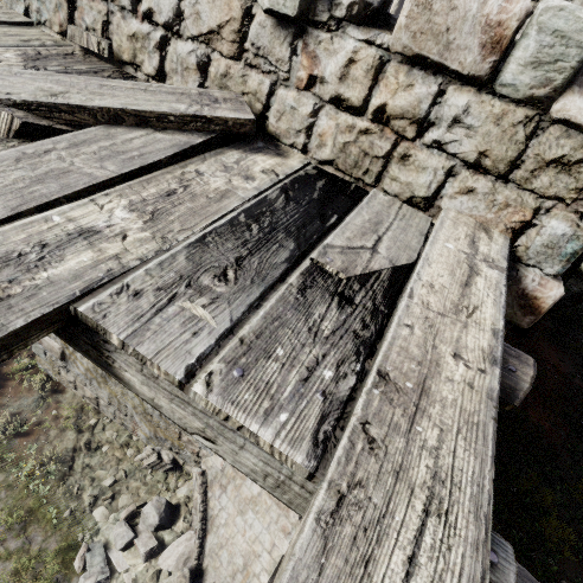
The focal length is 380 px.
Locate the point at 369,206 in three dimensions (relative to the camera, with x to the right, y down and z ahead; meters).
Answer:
(0.51, -0.57, 2.46)

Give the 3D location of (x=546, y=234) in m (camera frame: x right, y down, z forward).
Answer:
(1.60, -0.37, 2.34)

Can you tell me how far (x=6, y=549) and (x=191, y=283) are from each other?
635cm

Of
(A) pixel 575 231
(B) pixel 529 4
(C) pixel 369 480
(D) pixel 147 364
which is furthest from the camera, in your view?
(A) pixel 575 231

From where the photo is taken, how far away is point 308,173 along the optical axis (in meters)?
2.65

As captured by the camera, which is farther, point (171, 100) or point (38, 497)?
point (38, 497)

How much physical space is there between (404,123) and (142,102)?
5.47 ft

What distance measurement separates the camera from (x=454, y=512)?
116 cm

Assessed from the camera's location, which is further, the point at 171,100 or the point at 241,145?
the point at 241,145

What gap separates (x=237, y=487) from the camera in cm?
565

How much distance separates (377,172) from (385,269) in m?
0.94

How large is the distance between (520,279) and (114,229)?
246cm

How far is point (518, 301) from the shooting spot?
260 centimetres

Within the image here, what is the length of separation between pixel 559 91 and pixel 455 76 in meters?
0.54

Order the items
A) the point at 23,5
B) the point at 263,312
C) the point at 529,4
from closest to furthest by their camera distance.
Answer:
the point at 263,312, the point at 529,4, the point at 23,5

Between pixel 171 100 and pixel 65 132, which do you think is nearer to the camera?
pixel 65 132

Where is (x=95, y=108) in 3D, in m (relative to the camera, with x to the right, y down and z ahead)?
(-1.14, -1.07, 2.12)

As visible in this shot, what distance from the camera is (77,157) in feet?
6.21

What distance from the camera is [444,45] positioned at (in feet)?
6.66

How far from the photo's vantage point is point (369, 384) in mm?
1400

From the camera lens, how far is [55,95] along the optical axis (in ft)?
6.86

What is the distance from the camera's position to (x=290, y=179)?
2506mm

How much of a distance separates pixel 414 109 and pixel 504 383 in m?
1.67
